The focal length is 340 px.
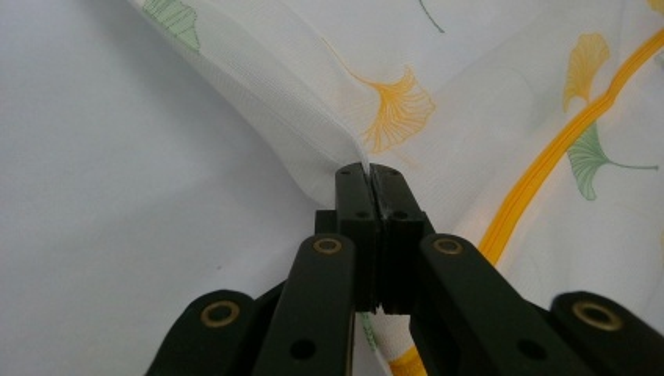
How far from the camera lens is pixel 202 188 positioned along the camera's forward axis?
0.420ft

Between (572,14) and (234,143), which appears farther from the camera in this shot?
(572,14)

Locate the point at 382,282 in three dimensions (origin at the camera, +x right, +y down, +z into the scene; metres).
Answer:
(0.013, 0.024, 0.085)

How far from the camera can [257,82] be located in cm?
11.7

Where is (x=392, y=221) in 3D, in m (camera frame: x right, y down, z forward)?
(0.014, 0.008, 0.080)

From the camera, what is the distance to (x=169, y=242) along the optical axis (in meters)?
0.121

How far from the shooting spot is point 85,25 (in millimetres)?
131

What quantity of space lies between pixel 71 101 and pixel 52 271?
0.198ft

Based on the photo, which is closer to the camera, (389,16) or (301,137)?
(301,137)

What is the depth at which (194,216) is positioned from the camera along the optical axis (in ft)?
0.411

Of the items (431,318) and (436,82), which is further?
(436,82)

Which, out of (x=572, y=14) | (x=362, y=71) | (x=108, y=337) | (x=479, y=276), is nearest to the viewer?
(x=479, y=276)

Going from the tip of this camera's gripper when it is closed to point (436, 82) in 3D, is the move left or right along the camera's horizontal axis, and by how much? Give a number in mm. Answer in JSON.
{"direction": "right", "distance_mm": 45}

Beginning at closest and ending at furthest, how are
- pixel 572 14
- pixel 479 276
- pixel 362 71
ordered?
pixel 479 276, pixel 362 71, pixel 572 14

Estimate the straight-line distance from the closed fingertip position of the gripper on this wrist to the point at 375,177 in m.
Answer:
0.011

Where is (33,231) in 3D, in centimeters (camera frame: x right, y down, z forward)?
(-9.7, 1.4, 10.9)

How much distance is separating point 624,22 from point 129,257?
0.343 meters

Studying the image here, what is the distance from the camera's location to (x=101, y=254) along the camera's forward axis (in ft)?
0.372

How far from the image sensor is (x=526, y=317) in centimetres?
5.2

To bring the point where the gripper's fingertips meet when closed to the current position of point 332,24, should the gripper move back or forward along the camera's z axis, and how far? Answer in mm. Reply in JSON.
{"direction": "forward", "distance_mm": 55}

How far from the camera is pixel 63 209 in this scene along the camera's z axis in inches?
4.46

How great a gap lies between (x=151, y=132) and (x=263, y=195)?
5.1 cm

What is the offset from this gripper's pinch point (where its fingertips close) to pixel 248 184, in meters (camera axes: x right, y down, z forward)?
(-0.039, -0.003, 0.007)

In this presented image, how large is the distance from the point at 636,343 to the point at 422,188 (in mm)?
107

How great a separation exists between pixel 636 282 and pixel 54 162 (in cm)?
27.5

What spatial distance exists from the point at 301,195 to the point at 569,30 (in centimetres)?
22.2

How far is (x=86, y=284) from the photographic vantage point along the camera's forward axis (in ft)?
0.361
